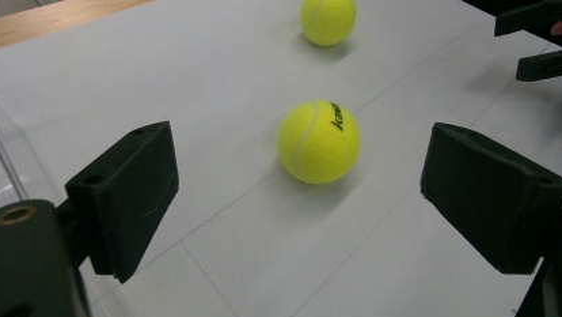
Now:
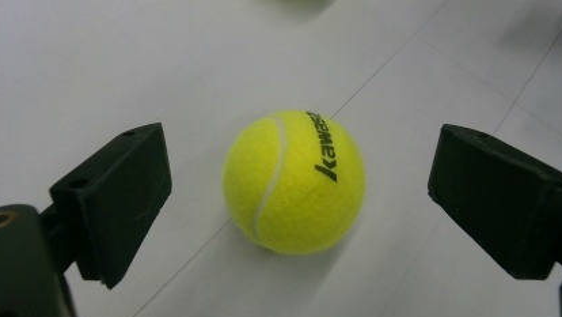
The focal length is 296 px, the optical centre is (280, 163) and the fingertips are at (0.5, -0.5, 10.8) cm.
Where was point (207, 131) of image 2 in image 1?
[262, 121]
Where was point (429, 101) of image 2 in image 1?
[411, 119]
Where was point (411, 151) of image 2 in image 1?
[397, 146]
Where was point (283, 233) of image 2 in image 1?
[312, 156]
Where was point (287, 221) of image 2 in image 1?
[314, 149]
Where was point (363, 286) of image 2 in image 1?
[358, 217]
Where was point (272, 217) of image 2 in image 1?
[306, 146]
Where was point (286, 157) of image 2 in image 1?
[316, 116]
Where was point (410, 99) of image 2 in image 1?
[398, 116]
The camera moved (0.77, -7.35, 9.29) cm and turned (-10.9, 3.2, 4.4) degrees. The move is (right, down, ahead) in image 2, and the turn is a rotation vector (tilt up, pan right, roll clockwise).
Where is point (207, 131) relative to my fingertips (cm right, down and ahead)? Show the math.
In image 1: (262, 121)
Lens distortion: small
With the camera's turn undone = (262, 121) rotated by (10.9, -3.2, -4.4) degrees = (238, 63)
Disparity in y = 63 - 131 = -68 px
Pixels from centre = 63 - 163 = -100 px
Depth = (focal length · move down - pixels from centre · move ahead) / disparity = (296 · (-7.35) - (-100) · 9.29) / (-68) = (-2175.6 - (-929)) / (-68) = -1246.6 / (-68) = 18.3 cm
Right of the camera = (x - centre x) · depth / focal length = (207 - 280) · 18.3 / 296 = -4.5 cm
Down from the camera = (y - centre y) · depth / focal length = (131 - 163) · 18.3 / 296 = -2.0 cm
Offset = (right, down, depth) - fingertips = (-4.5, -2.0, 18.3) - (0.5, -0.5, 10.8) = (-5.0, -1.5, 7.5) cm
Between the fingers? no
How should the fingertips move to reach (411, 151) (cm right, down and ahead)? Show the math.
In image 1: (397, 146)
Lens distortion: small
With the camera's turn undone = (397, 146) rotated by (10.9, -3.2, -4.4) degrees = (378, 81)
Disparity in y = 81 - 151 = -70 px
Pixels from centre = 81 - 163 = -82 px
Depth = (focal length · move down - pixels from centre · move ahead) / disparity = (296 · (-7.35) - (-82) · 9.29) / (-70) = (-2175.6 - (-761.78)) / (-70) = -1413.82 / (-70) = 20.2 cm
Right of the camera = (x - centre x) · depth / focal length = (411 - 280) · 20.2 / 296 = 8.9 cm
Down from the camera = (y - centre y) · depth / focal length = (151 - 163) · 20.2 / 296 = -0.8 cm
Offset = (right, down, depth) - fingertips = (8.9, -0.8, 20.2) - (0.5, -0.5, 10.8) = (8.4, -0.3, 9.4) cm
Between the fingers? no
